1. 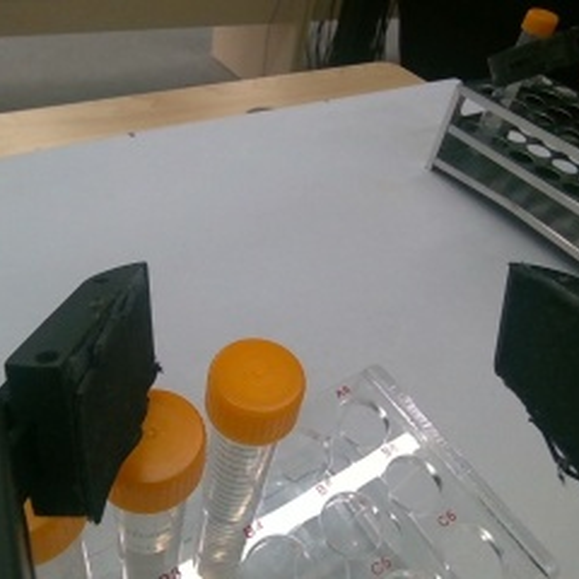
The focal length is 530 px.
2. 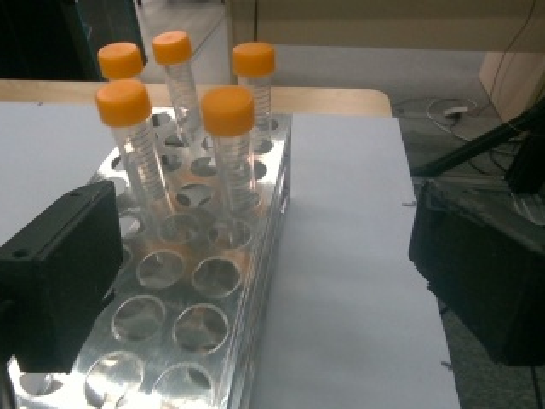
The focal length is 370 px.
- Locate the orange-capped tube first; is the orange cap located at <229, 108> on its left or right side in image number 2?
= right
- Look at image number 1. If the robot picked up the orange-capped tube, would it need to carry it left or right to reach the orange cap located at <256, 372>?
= right
